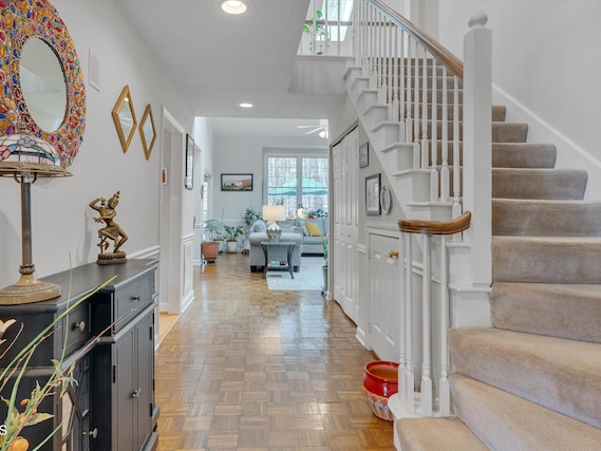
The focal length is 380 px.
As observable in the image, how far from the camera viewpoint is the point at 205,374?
8.53ft

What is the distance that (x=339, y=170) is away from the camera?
14.4 feet

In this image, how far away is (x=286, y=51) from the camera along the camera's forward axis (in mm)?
2797

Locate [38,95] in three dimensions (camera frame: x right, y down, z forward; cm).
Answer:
(-93, -46, 139)

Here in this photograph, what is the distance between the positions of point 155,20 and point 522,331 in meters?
2.60

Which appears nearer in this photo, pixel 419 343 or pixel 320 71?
pixel 419 343

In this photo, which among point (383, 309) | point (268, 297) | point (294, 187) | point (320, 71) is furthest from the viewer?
point (294, 187)

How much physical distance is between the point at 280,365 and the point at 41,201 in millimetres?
1856

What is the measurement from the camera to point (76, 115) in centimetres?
166

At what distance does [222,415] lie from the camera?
6.85 feet

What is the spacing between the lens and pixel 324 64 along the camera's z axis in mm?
3688

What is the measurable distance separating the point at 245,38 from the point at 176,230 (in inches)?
84.4

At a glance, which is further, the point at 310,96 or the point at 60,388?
the point at 310,96

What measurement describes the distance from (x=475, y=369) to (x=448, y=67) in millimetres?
1420

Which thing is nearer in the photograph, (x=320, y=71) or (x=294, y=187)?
(x=320, y=71)

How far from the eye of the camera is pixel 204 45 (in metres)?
2.69

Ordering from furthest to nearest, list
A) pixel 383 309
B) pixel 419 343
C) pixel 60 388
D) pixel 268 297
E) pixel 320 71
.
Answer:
pixel 268 297 → pixel 320 71 → pixel 383 309 → pixel 419 343 → pixel 60 388

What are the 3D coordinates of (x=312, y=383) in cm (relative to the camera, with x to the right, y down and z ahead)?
(8, 102, 245)

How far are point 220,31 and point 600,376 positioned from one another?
8.52 ft

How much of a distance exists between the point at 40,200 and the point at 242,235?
8349 mm

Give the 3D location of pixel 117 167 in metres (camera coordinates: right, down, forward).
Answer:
(-1.07, -0.34, 2.27)

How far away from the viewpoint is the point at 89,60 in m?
1.86

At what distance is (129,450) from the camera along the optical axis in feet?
4.83
